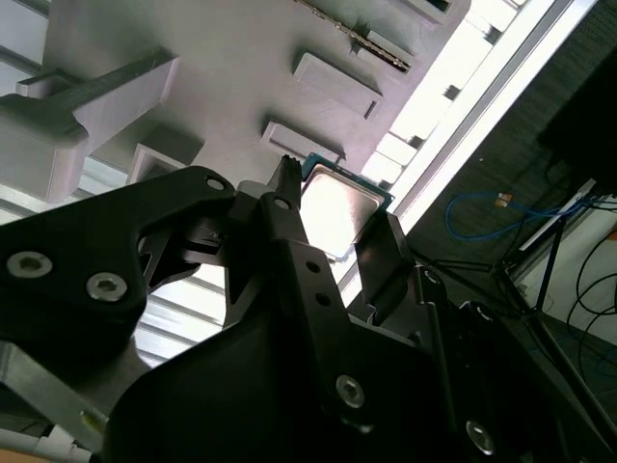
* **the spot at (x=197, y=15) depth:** 22.6 cm
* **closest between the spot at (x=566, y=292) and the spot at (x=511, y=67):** the spot at (x=511, y=67)
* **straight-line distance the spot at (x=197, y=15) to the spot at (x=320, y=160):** 15.0 cm
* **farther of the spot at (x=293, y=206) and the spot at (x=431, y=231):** the spot at (x=431, y=231)
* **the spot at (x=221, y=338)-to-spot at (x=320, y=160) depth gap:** 6.9 cm
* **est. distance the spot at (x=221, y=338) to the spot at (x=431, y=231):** 134.3 cm
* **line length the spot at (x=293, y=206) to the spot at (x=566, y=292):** 150.6 cm
